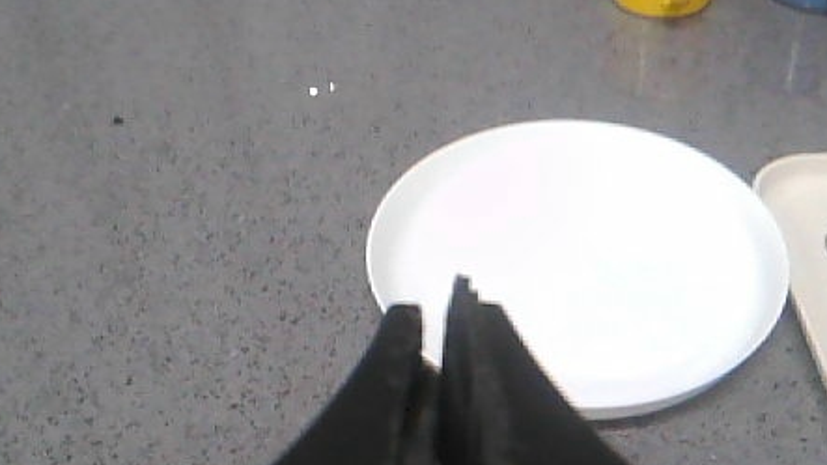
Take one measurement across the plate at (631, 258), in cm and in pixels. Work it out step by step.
True span: about 18.3 cm
Edge pixels: (387, 195), (772, 326)
Span in pixels = sqrt((772 - 387)^2 + (326 - 195)^2) = 407 px
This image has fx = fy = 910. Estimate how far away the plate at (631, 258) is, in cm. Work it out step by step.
Distance = focal length * true span / span in pixels = 910 * 18.3 / 407 = 40.9 cm
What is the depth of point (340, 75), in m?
0.576
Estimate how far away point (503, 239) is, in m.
0.444
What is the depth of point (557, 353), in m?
0.385
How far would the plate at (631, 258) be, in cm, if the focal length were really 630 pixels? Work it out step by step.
Distance = focal length * true span / span in pixels = 630 * 18.3 / 407 = 28.3 cm
